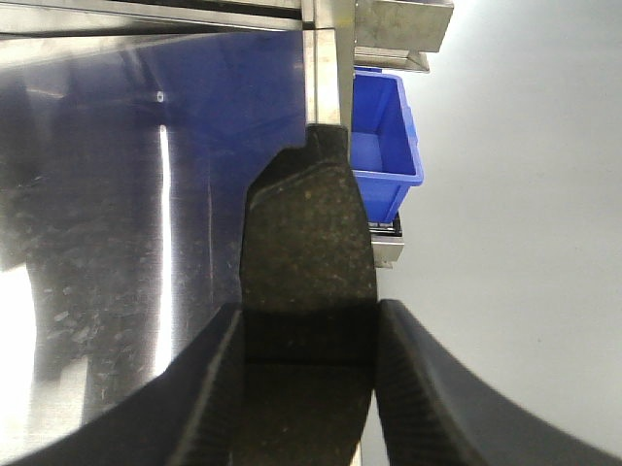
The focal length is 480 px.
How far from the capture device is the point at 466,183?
1.526 metres

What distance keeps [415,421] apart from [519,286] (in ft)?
4.389

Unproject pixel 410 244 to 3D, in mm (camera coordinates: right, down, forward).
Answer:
(291, 76, 1377)

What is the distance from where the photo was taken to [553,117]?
67.55 inches

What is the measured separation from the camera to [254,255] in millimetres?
116

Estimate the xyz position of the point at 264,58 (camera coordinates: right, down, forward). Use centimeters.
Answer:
(-5.1, -18.2, 54.6)

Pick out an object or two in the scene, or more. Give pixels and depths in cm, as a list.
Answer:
- blue bin (383, 136): 138.2 cm

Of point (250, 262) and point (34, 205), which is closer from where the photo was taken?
point (250, 262)

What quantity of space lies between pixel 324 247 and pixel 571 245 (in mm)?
1484

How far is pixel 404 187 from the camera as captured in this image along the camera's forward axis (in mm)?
1057

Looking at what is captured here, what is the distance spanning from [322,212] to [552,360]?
4.106 ft

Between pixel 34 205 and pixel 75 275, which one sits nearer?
pixel 75 275

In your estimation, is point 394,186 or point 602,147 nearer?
point 394,186

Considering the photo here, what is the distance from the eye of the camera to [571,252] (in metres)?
1.375

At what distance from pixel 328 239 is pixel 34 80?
537mm

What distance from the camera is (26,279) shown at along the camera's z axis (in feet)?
1.226

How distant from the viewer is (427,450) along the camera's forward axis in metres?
0.072

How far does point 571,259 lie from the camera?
1.359 metres
